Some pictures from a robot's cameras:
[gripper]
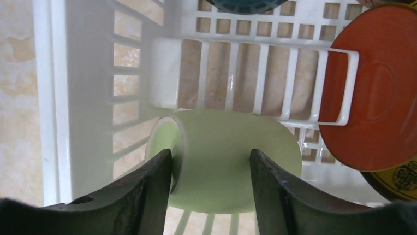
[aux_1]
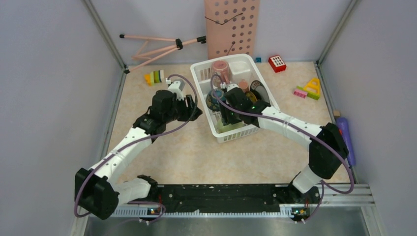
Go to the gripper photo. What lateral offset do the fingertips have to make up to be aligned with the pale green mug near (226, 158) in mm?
right by 10 mm
